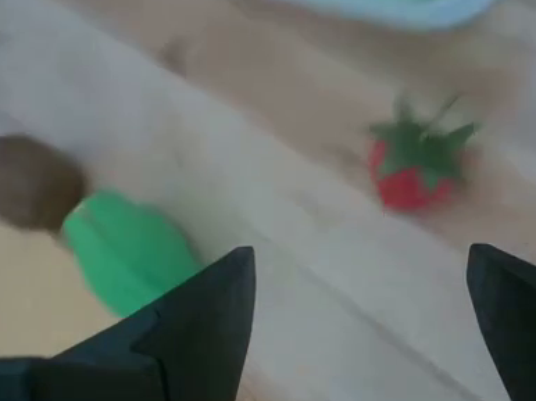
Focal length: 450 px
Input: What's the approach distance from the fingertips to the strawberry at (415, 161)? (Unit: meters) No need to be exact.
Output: 0.05 m
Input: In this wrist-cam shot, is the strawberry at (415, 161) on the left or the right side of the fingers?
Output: Right
